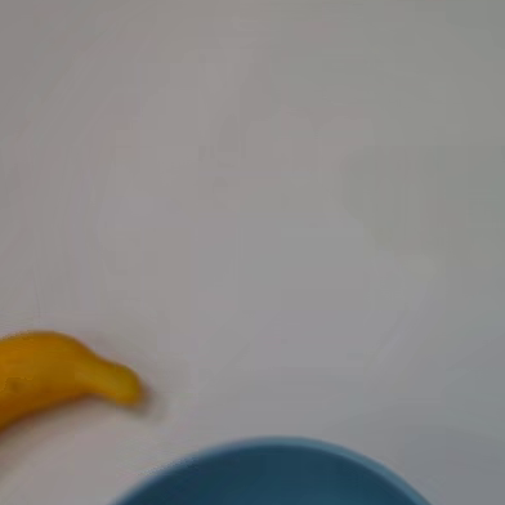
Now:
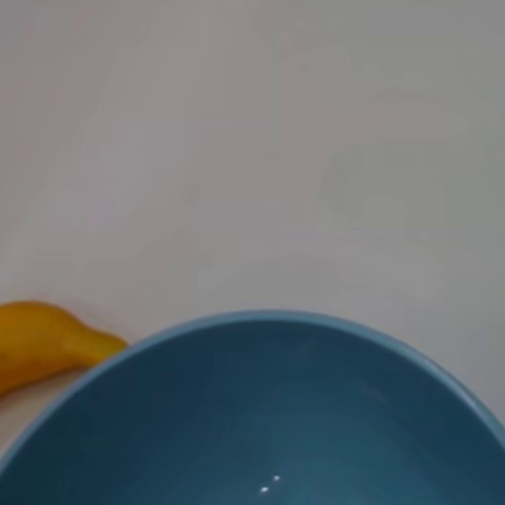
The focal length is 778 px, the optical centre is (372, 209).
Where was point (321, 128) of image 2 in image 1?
[330, 167]
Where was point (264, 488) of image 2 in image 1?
out of view
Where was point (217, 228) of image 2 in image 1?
[226, 263]
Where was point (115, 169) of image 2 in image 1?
[131, 202]
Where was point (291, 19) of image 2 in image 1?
[306, 60]
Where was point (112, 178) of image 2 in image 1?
[128, 210]
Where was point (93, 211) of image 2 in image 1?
[108, 243]
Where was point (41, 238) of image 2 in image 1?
[58, 268]
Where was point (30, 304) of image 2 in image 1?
[44, 334]
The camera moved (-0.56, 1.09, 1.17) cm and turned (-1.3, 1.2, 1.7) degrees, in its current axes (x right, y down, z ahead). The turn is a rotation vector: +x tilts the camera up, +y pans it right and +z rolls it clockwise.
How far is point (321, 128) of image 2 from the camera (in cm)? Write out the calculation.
Same point in image 1: (330, 167)
Lens distortion: small
Corrected for the turn = (330, 167) rotated by (1.3, -1.2, -1.7) degrees = (312, 151)
Shift in y = 151 - 128 = 23 px
Pixels from centre = 151 - 209 = -58 px
Depth = (focal length * move down - pixels from centre * move ahead) / shift = (778 * 1.09 - (-58) * 1.17) / 23 = (848.02 - (-67.86)) / 23 = 915.88 / 23 = 39.8 cm
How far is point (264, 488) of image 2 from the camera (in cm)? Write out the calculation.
Same point in image 1: out of view, so can't triangulate
Estimated depth ~ 24.7 cm
